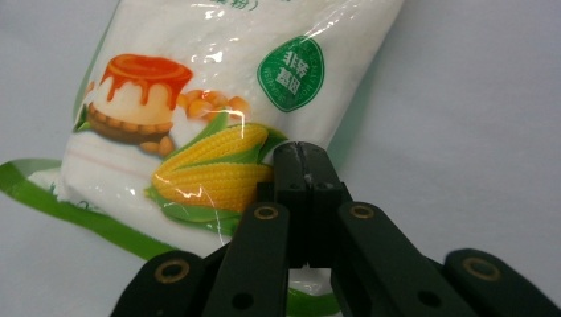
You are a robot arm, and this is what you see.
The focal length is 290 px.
What's the depth to the bag at (218, 99)? Approximately 10.7 cm.
What's the camera's distance to the spot at pixel (443, 233)? Approximately 10.9 cm.
How far are the bag at (218, 99) and the spot at pixel (473, 106) from each other? Approximately 10.4 cm.
Is the spot at pixel (208, 82) more distant from the camera than 4 cm? Yes.
What distance separates the spot at pixel (527, 112) from the spot at pixel (535, 176)? Approximately 2.6 cm.
Measure the straight-line distance from the spot at pixel (443, 233) to the spot at pixel (208, 82). Approximately 10.5 cm.
Could you estimate how far the spot at pixel (384, 218) is from the camera? Approximately 7.0 cm.
